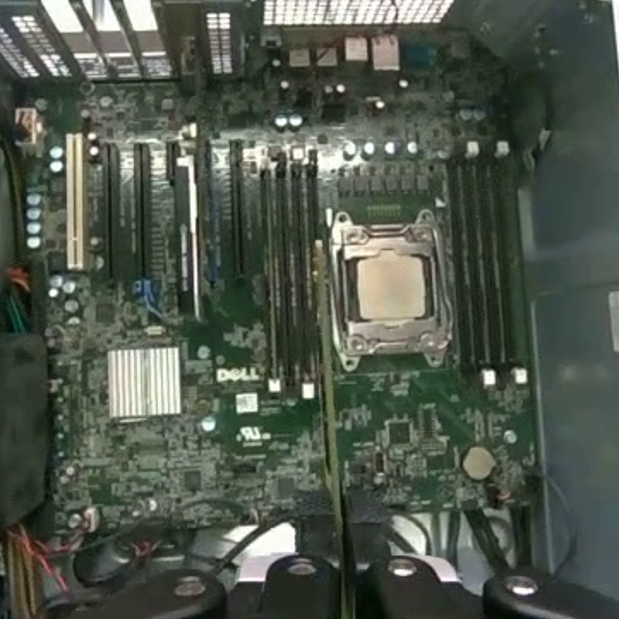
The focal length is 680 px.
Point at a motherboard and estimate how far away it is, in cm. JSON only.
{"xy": [192, 211], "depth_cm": 36.9}
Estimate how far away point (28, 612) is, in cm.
33.1
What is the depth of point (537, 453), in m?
0.439
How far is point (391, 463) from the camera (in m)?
0.432
